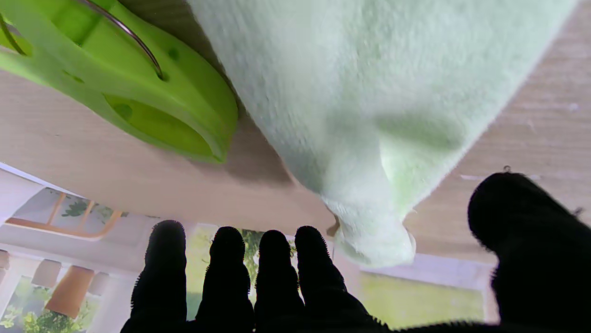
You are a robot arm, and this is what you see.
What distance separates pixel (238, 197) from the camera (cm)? 29 cm
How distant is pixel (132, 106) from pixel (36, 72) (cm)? 3 cm
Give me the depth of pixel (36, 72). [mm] 93 mm
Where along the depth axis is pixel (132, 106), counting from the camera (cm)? 11 cm
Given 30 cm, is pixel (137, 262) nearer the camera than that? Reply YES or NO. NO
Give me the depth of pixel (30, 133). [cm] 23 cm
